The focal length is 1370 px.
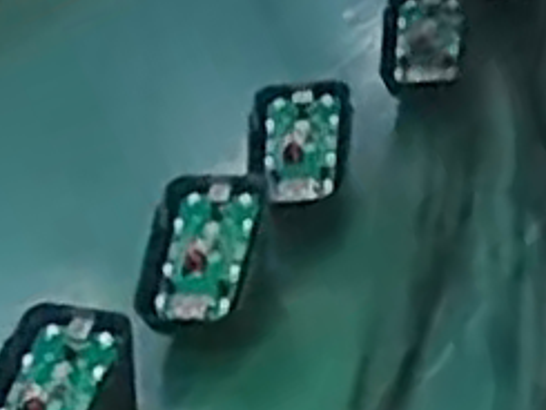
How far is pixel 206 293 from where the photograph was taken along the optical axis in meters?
0.51

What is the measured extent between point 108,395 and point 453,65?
255mm

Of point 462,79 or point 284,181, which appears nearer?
point 284,181

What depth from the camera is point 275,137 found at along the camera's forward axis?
0.58 metres

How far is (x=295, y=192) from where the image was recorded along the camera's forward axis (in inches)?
22.10

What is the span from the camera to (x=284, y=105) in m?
0.59

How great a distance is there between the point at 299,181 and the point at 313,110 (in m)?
0.04

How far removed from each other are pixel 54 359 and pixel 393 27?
266 millimetres

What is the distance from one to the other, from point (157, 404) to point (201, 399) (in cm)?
1.6

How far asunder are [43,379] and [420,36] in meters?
0.28

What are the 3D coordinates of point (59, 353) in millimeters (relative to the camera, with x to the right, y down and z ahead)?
(-73, 50, 474)

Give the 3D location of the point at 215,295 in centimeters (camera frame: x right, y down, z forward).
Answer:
(-2.1, 3.3, 50.7)

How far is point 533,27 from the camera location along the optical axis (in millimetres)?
682

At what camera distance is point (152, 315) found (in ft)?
1.66

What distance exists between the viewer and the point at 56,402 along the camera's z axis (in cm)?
46.1

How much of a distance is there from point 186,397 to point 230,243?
0.204ft

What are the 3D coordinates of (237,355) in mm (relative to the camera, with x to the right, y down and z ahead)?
(-13, 56, 512)

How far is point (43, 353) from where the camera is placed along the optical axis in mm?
475

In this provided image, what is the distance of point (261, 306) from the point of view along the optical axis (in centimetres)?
52.2
